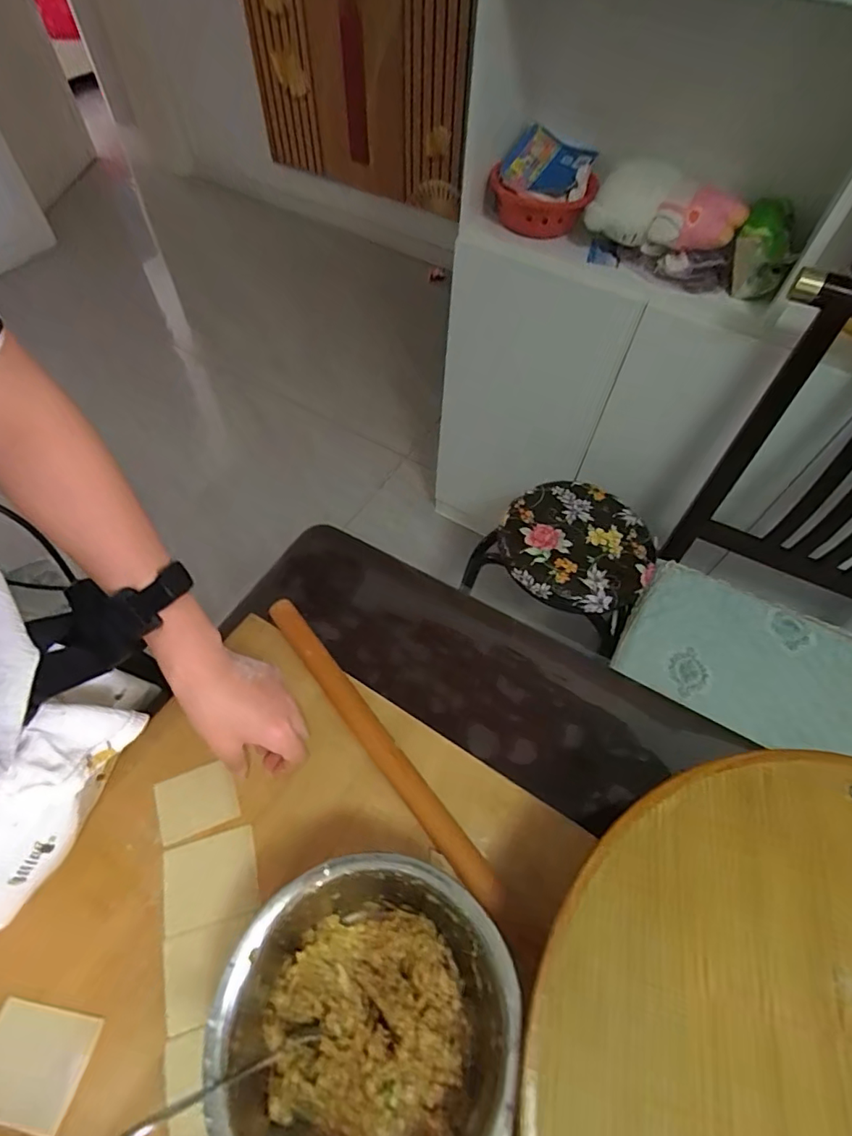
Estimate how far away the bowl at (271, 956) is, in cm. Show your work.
Endpoints: (206, 1020), (521, 1018)
Actual size ≈ 21.8 cm
Size in the image = √((521 − 206)² + (1020 − 1018)²) = 315 px
Focal length ≈ 530 px
Depth = focal length × actual size ÷ size in the image = 530 × 21.8 ÷ 315 = 36.7 cm
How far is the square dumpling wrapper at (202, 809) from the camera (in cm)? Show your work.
Endpoints: (157, 817), (235, 787)
Actual size ≈ 7.5 cm
Size in the image = √((235 − 157)² + (817 − 787)²) = 84 px
Depth = focal length × actual size ÷ size in the image = 530 × 7.5 ÷ 84 = 47.3 cm
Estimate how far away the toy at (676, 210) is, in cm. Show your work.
Endpoints: (599, 187), (730, 242)
Actual size ≈ 23.0 cm
Size in the image = √((730 − 599)² + (242 − 187)²) = 142 px
Depth = focal length × actual size ÷ size in the image = 530 × 23.0 ÷ 142 = 85.8 cm
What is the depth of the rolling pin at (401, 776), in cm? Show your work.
Endpoints: (273, 606), (500, 908)
Actual size ≈ 36.0 cm
Size in the image = √((500 − 273)² + (908 − 606)²) = 378 px
Depth = focal length × actual size ÷ size in the image = 530 × 36.0 ÷ 378 = 50.5 cm
